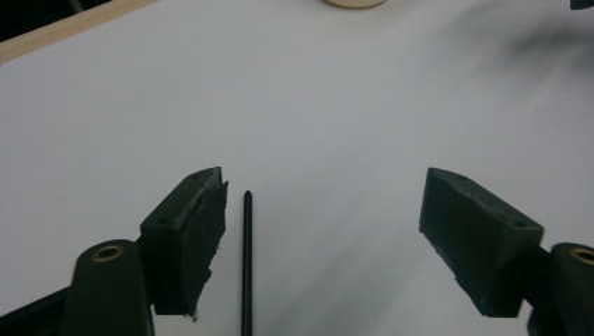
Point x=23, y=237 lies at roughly 19.6 centimetres from the camera.
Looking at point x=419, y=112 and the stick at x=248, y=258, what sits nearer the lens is the stick at x=248, y=258.
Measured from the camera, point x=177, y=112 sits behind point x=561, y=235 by 7.2 centimetres.
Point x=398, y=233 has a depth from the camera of 19.5 centimetres.
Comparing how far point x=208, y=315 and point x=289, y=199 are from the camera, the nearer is point x=208, y=315.
